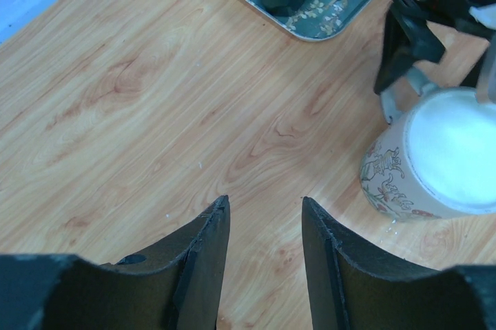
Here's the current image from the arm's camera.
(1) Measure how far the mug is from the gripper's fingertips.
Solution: Estimated at 6.0in.
